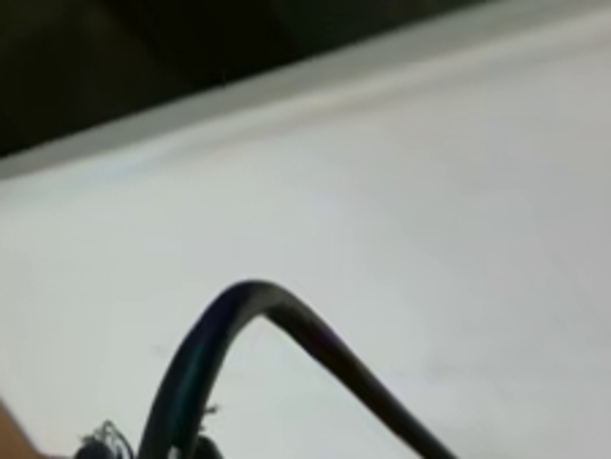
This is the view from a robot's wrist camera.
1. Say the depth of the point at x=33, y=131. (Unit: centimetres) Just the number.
85.9
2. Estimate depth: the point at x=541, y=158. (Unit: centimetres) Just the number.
52.6
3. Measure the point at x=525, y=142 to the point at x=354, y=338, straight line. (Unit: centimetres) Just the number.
22.5
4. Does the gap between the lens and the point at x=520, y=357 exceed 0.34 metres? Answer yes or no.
Yes
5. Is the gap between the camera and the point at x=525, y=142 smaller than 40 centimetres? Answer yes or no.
No
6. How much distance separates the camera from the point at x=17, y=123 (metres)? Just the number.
0.867
